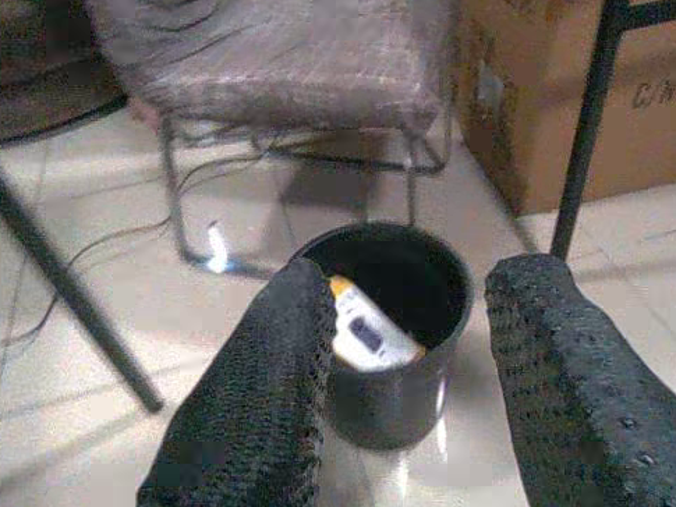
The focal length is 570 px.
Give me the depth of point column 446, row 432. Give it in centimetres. 86.4 centimetres
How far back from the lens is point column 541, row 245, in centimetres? 108.0 centimetres
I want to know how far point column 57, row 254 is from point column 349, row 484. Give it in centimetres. 50.2 centimetres
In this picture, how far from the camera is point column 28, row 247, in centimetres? 63.6 centimetres
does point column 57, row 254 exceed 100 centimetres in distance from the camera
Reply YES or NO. NO
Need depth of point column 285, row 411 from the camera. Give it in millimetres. 64 millimetres
